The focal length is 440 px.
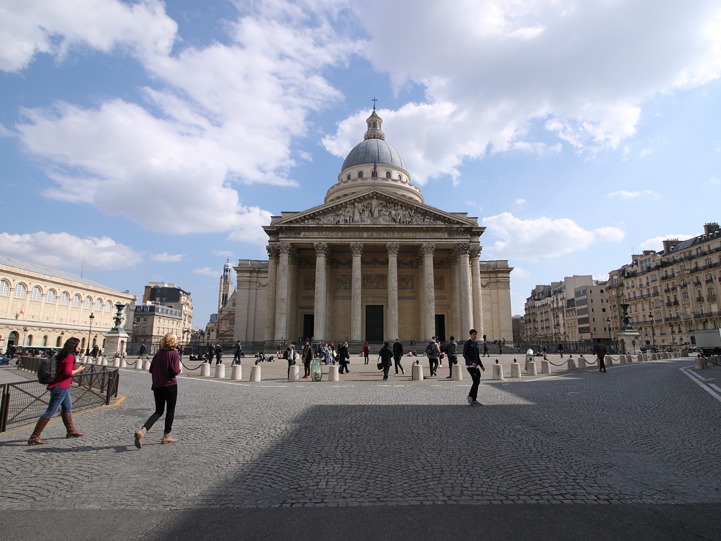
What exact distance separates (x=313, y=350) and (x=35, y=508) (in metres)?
17.2

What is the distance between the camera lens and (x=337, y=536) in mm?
3666

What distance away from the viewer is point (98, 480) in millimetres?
5233

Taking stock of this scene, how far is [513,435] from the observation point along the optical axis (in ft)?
23.7

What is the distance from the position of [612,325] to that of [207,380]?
7466cm

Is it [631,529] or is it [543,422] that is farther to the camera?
[543,422]

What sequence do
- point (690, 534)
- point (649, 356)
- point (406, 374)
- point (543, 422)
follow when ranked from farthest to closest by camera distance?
point (649, 356)
point (406, 374)
point (543, 422)
point (690, 534)

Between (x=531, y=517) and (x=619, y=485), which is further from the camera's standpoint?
(x=619, y=485)

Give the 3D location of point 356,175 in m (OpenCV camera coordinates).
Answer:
(-0.50, -13.84, 64.19)

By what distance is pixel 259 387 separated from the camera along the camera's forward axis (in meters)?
15.4

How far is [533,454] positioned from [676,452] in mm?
2128

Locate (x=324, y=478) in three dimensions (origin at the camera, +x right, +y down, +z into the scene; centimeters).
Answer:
(-42, 244, 517)

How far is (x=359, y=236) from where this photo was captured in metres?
42.2

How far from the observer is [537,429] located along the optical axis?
25.0ft

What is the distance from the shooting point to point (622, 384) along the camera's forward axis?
49.6 feet

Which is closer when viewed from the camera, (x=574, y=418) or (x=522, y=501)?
(x=522, y=501)

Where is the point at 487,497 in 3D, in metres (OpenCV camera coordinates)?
(1.32, 2.36, 4.53)

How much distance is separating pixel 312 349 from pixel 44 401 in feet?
37.6

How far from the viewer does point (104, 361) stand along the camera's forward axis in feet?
86.9

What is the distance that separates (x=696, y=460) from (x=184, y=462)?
685 centimetres

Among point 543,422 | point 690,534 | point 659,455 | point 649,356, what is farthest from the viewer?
point 649,356

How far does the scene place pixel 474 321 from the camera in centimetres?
4248

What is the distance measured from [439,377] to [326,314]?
2689cm
